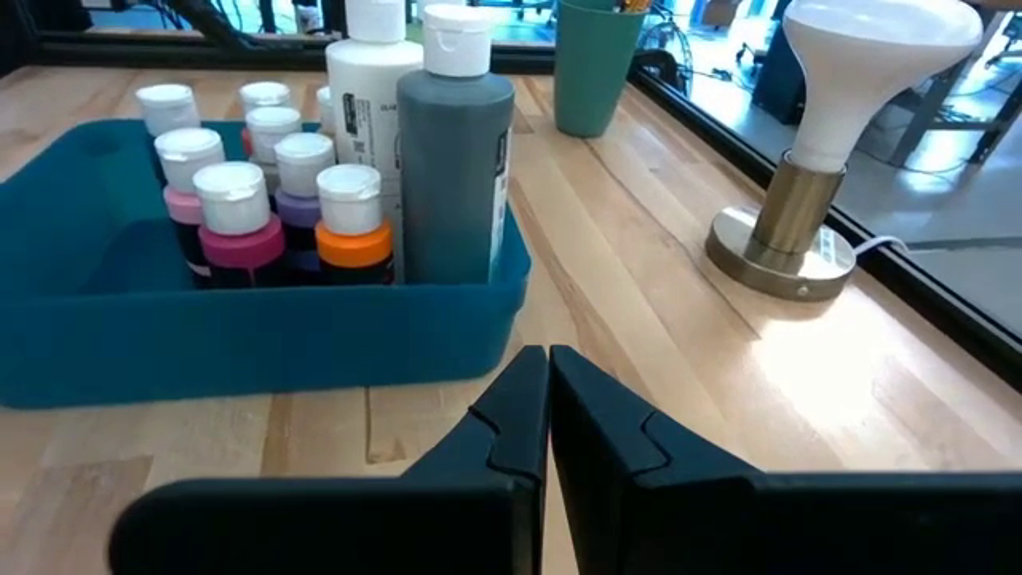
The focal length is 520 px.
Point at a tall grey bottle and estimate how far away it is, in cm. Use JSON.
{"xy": [455, 101], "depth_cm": 20.3}
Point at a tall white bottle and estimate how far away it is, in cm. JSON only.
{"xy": [371, 58], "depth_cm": 23.3}
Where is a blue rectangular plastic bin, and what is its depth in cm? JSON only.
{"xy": [115, 336], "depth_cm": 20.8}
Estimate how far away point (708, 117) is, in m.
0.59
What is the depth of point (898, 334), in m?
0.33
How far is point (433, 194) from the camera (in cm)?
22.8
